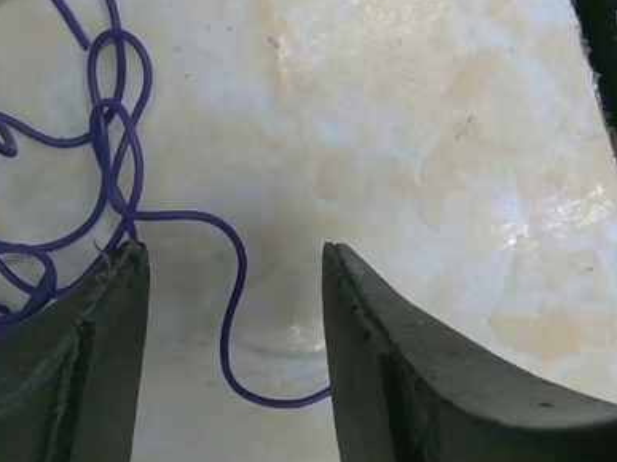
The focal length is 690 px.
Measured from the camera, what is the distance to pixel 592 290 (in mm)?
177

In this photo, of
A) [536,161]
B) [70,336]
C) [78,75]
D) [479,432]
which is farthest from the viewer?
[536,161]

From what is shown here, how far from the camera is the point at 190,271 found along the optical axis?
0.528ft

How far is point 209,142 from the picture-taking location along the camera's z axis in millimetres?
152

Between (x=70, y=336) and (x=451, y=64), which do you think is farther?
(x=451, y=64)

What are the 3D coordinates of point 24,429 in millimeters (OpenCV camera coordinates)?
(-28, 19, 66)

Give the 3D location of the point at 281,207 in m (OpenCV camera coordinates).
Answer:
(-0.007, -0.006, 0.159)

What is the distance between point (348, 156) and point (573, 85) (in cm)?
5.3

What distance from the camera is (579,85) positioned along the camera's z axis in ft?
0.527

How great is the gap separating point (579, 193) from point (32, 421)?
0.454 ft

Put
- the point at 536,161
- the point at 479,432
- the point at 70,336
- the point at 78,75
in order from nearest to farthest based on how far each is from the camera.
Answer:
1. the point at 479,432
2. the point at 70,336
3. the point at 78,75
4. the point at 536,161

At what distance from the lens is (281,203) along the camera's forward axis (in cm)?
15.9

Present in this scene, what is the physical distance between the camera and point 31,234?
15.3 cm

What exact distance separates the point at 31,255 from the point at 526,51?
0.398 feet

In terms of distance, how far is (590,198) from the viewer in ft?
0.557

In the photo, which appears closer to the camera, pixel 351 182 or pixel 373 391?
pixel 373 391

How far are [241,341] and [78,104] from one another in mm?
68

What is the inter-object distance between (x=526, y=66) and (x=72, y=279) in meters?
0.114

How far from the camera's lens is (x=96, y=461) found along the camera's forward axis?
9.9cm

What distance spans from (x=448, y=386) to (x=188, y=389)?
0.103 metres

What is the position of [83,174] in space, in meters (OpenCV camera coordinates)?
(-0.051, -0.013, 0.150)

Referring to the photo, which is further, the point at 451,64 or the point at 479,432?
the point at 451,64

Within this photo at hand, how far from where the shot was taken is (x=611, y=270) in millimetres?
176
